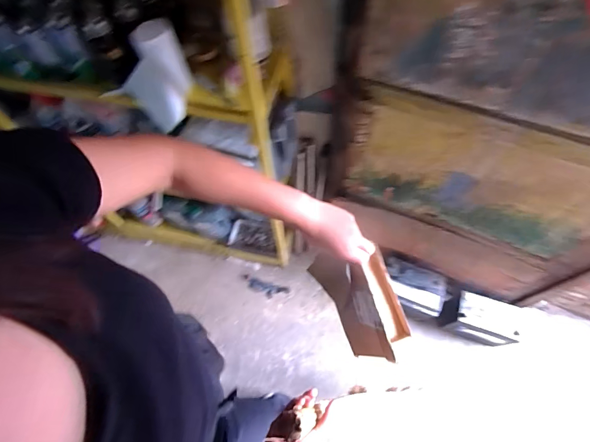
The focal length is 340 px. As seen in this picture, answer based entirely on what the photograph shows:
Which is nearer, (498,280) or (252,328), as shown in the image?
(498,280)

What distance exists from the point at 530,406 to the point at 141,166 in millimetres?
1700

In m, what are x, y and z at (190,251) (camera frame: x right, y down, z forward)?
(-0.495, 0.142, 1.604)

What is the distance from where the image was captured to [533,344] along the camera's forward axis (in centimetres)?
142.4

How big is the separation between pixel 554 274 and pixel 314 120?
0.877m

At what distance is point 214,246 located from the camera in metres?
1.578

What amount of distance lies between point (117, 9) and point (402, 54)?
57.6 cm

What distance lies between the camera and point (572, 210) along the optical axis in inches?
32.10

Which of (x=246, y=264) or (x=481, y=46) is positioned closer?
(x=481, y=46)

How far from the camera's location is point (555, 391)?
1.398 meters

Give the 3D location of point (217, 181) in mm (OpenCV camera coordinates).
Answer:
(-108, -54, 471)

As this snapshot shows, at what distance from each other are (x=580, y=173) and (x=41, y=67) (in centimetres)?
117.7

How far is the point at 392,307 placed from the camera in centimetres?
67.9

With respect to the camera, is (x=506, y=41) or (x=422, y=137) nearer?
(x=506, y=41)

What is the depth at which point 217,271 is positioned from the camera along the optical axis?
1594 mm

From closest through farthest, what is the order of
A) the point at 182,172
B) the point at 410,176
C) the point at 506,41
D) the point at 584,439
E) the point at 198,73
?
the point at 182,172 → the point at 506,41 → the point at 198,73 → the point at 410,176 → the point at 584,439

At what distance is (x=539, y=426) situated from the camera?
1.348 m

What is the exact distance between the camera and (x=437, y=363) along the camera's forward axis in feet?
4.449

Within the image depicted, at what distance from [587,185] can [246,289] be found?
1.243 metres

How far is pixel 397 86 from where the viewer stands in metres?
0.769

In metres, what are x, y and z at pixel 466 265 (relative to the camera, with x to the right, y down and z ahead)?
(0.610, 0.159, 1.205)

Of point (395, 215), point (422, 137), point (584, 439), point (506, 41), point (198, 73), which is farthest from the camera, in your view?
point (584, 439)

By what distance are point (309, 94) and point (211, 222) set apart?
65.2cm
